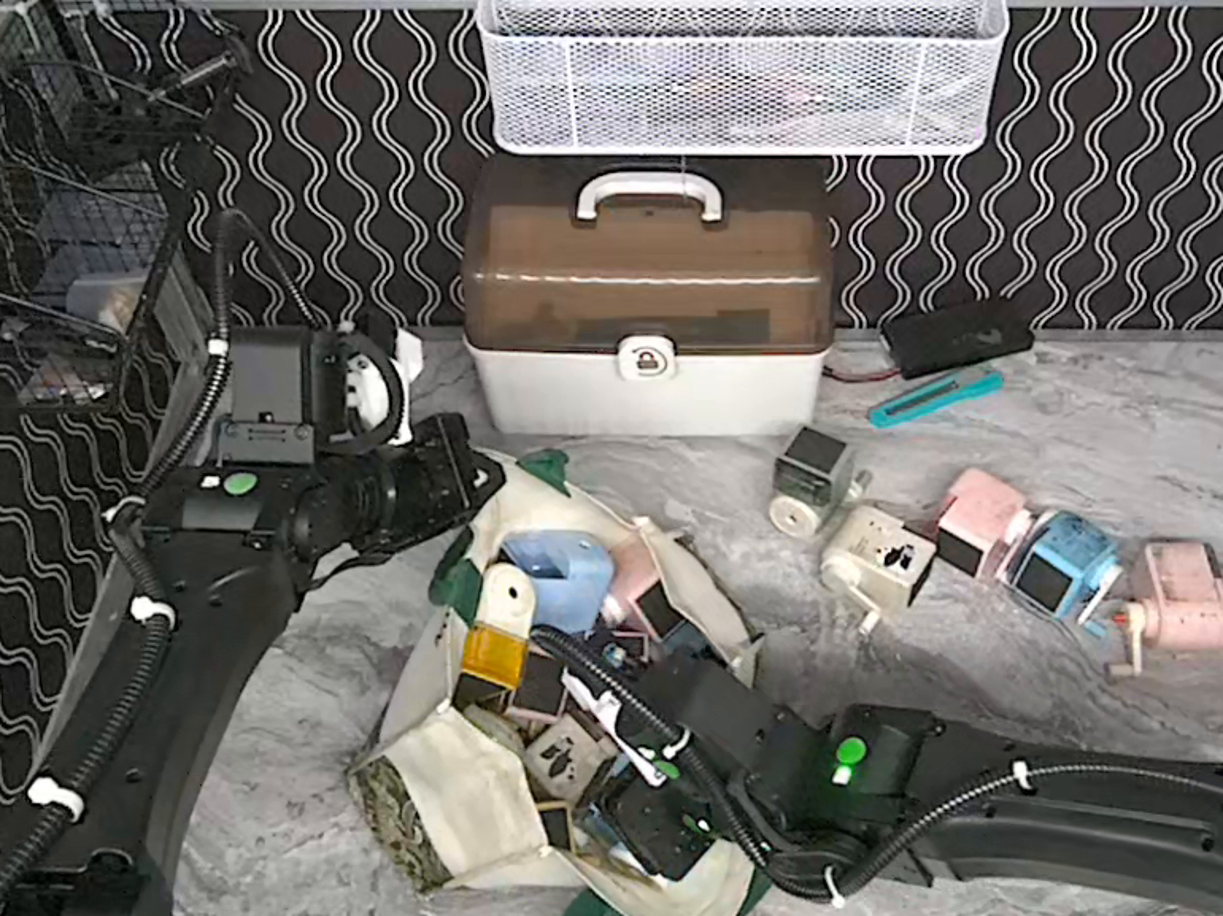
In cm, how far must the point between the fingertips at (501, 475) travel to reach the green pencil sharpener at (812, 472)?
29.8
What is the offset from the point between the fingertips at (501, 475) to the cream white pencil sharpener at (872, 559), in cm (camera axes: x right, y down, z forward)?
28.6, 7.3, 16.9
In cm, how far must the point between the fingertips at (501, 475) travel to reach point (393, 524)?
12.8
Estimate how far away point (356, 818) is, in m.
0.903
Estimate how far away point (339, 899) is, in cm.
87.1
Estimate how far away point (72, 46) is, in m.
0.970
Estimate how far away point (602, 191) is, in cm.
104.9
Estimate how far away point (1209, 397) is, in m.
1.182
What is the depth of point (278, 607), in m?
0.568
